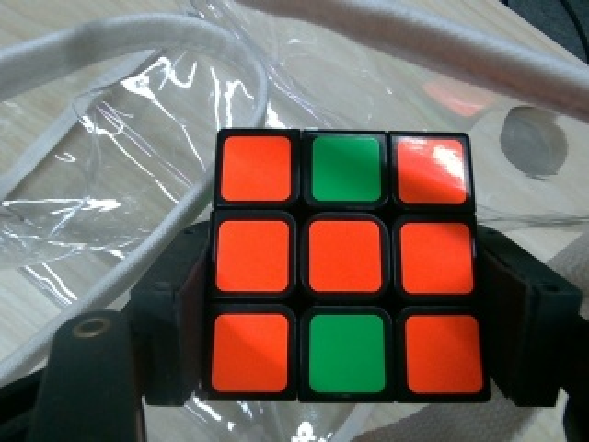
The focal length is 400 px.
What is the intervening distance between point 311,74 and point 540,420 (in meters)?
0.26

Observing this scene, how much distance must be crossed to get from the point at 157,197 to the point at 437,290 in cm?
19.8

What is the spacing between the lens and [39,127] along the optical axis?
0.24 m

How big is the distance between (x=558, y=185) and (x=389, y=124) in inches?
4.97

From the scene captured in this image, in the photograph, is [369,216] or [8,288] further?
[8,288]

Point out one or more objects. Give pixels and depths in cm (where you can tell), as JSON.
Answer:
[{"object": "transparent plastic bag", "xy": [96, 185]}, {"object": "puzzle cube", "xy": [345, 267], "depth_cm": 8.1}]

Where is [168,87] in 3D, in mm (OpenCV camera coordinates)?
(-81, -86, 258)

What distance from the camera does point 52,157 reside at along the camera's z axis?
0.24m

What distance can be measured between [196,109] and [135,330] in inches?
8.40

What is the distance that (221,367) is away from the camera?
0.08 metres

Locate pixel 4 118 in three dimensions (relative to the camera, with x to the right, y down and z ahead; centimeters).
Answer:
(-17.6, -6.2, 24.4)

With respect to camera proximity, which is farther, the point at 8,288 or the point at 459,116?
the point at 459,116

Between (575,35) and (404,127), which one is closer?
(404,127)

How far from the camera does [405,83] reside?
0.28 metres

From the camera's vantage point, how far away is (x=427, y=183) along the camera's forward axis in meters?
0.08

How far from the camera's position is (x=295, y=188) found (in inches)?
3.30

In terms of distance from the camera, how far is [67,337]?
2.42 inches

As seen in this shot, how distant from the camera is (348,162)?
3.33 inches
